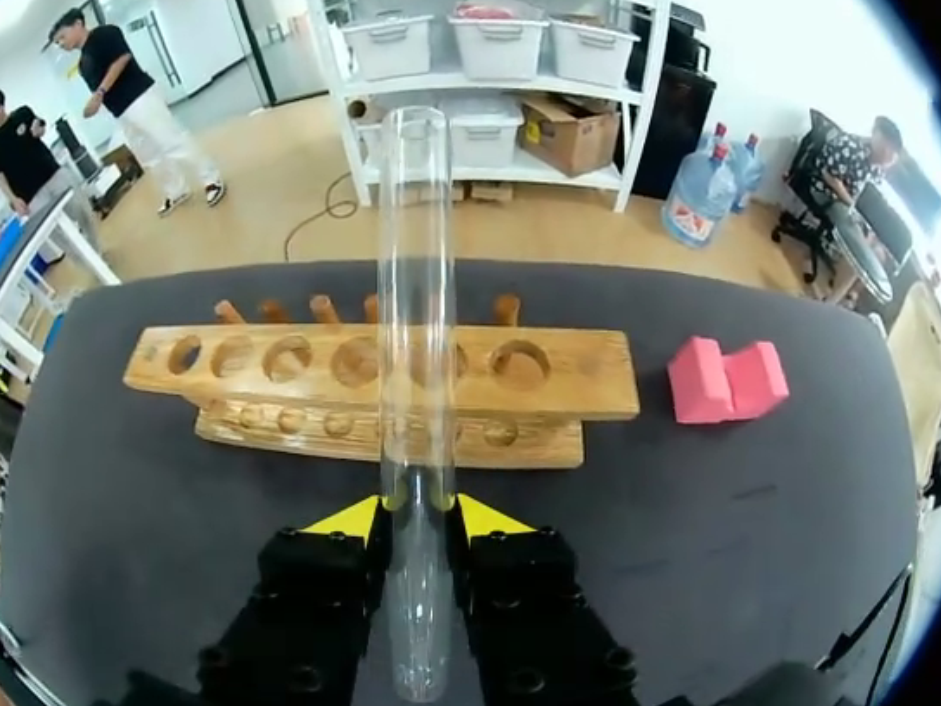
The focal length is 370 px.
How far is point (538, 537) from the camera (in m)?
0.08
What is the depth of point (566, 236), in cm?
132.6
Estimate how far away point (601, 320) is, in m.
0.23
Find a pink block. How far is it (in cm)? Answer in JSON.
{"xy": [699, 379], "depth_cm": 17.2}
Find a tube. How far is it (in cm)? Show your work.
Location: (414, 192)
Edge pixels: (381, 404), (452, 404)
Size in the image = 452 − 381 = 71 px
Real size ≈ 1.9 cm
Distance from the camera = focal length × real size / size in the image = 370 × 1.9 / 71 = 9.9 cm
